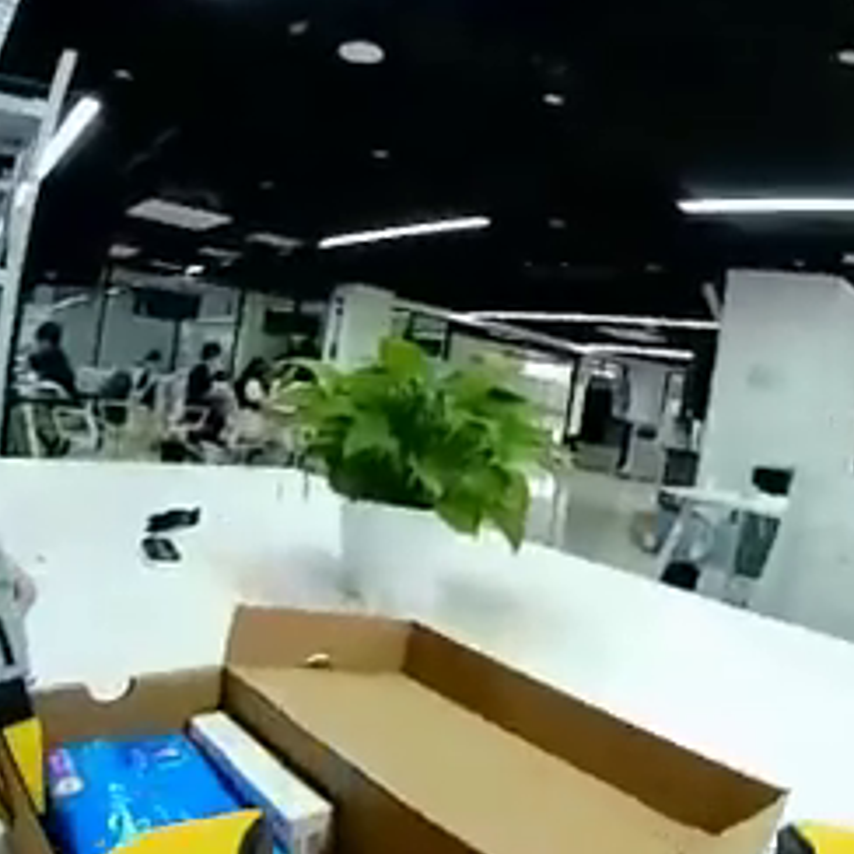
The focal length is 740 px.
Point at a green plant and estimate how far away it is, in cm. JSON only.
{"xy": [421, 432], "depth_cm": 88.1}
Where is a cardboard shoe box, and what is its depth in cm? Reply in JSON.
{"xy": [516, 831], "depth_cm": 31.4}
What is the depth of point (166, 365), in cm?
529.2
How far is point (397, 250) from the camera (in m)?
5.454
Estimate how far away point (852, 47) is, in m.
2.212
